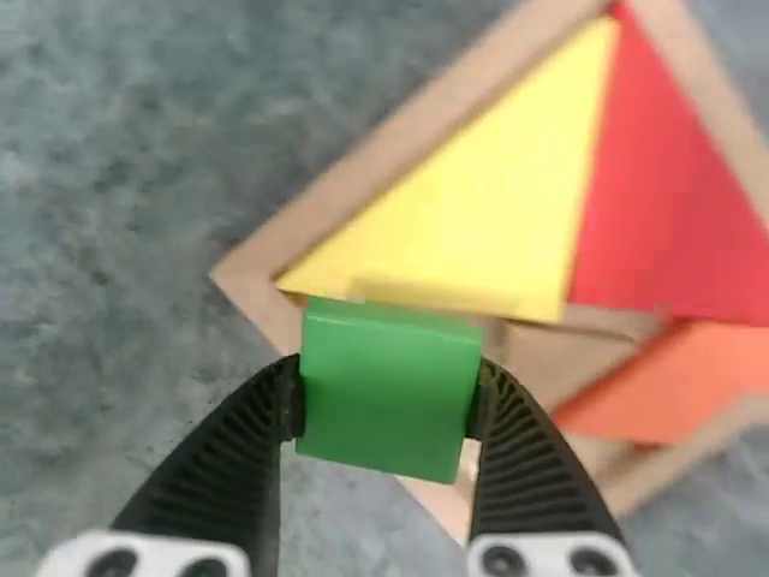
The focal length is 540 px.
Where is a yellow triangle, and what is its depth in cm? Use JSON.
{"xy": [474, 233], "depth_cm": 13.0}
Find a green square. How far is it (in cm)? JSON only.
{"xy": [388, 372], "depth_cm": 11.2}
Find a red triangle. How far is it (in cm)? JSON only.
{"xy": [674, 241], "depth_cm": 13.3}
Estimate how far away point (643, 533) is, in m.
0.166
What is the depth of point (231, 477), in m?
0.089
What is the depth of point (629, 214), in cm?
13.1
